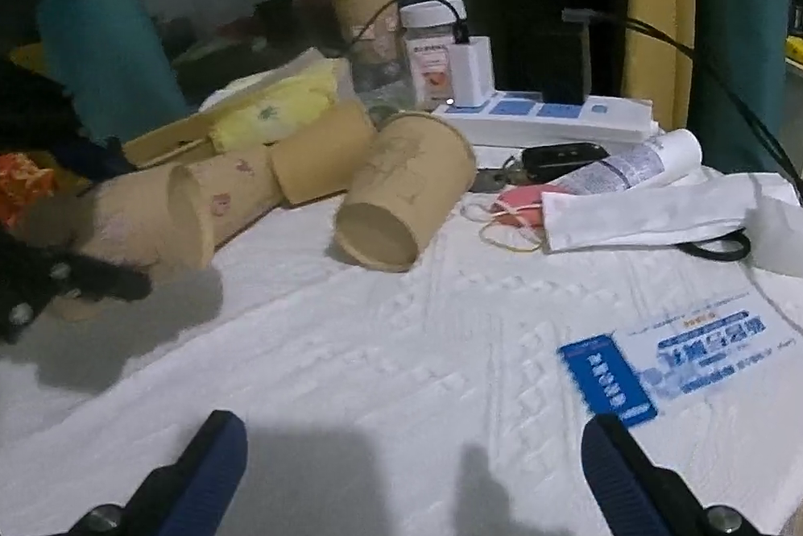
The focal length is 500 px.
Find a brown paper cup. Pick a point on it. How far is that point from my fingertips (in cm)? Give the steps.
Where the fingertips would meet: pixel (412, 418), depth: about 12.9 cm
Brown paper cup: pixel (419, 168), depth: about 28.8 cm
Ahead = object depth - fingertip depth = 28.8 - 12.9 = 15.9 cm
Right of the fingertips: about 0.5 cm
Down from the fingertips: about -10.4 cm
Distance = sqrt(ahead^2 + right^2 + down^2) = sqrt(15.9^2 + 0.5^2 + (-10.4)^2) = 19.0 cm
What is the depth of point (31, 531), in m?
0.18
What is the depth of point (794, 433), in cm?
16.3
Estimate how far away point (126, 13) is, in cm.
39.5
